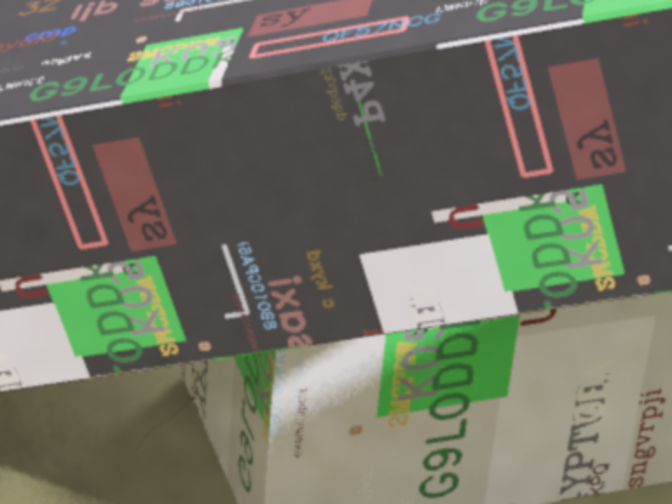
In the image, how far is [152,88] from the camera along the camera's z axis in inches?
16.47

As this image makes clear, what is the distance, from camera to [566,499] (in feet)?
1.834

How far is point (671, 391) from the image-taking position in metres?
0.549

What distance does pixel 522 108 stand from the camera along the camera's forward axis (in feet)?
1.334

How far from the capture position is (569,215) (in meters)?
0.415

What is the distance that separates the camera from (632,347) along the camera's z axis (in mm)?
537

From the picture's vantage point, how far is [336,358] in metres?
0.511

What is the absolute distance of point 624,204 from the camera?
16.25 inches
